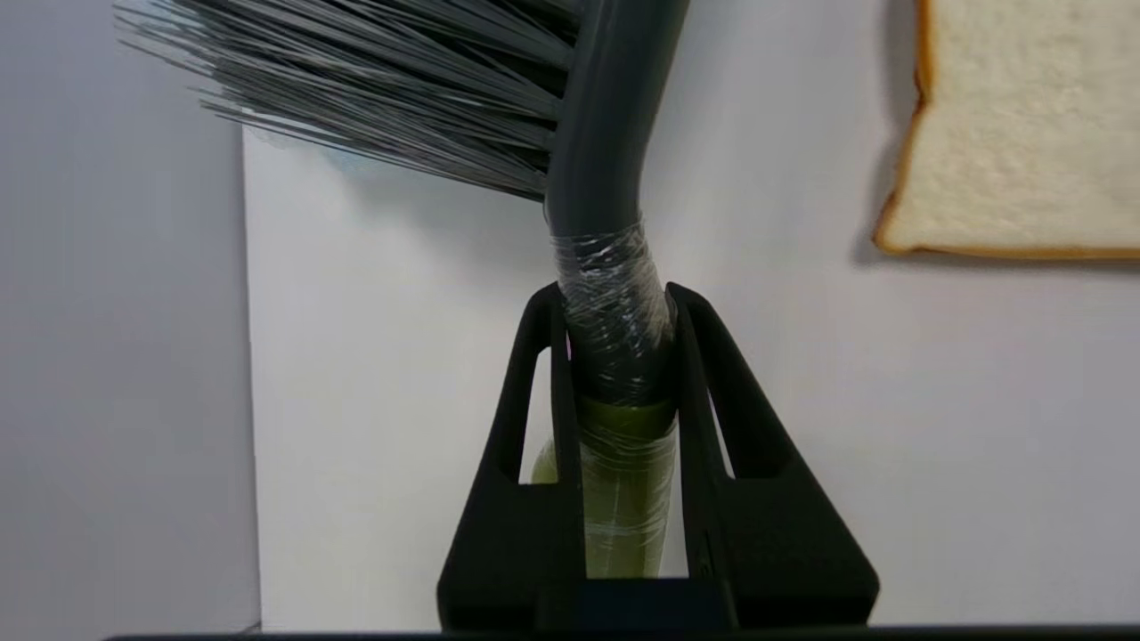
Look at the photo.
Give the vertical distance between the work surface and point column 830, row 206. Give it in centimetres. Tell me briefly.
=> Its height is 0.0 centimeters.
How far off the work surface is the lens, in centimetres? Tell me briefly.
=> The camera is at 19.4 centimeters.
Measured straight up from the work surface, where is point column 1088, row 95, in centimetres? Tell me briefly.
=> Its height is 1.7 centimeters.
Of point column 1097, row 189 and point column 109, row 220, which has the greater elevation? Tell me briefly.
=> It's point column 109, row 220.
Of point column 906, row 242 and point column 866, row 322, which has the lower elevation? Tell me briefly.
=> Point column 866, row 322 is lower.
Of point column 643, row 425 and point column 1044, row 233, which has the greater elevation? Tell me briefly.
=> Point column 643, row 425 is higher.
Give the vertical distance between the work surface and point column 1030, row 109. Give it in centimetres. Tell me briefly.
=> It's 1.8 centimeters up.
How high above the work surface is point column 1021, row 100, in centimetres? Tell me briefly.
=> Its height is 1.8 centimeters.
